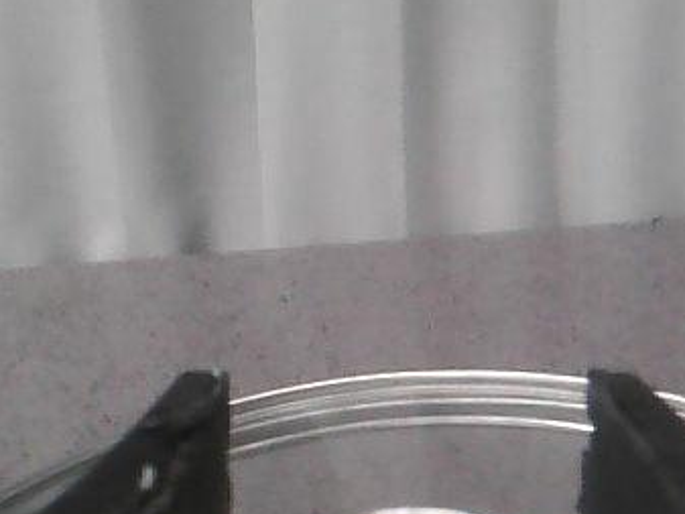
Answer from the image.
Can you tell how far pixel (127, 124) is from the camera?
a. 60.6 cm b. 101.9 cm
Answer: a
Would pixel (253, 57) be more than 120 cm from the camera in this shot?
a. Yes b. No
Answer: b
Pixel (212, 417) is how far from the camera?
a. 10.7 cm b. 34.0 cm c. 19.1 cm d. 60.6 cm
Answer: a
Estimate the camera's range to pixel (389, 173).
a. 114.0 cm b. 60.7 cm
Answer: b
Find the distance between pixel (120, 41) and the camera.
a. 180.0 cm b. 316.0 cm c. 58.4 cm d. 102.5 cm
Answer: c
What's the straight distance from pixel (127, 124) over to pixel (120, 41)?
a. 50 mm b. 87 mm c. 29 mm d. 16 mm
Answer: a
